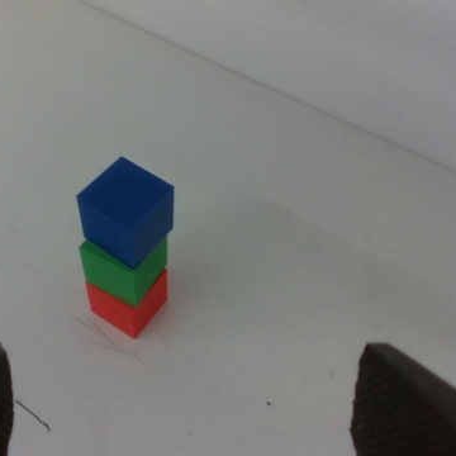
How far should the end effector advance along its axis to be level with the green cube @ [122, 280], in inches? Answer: 11.7 inches
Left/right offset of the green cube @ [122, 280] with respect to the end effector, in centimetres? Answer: Left 3.3 centimetres
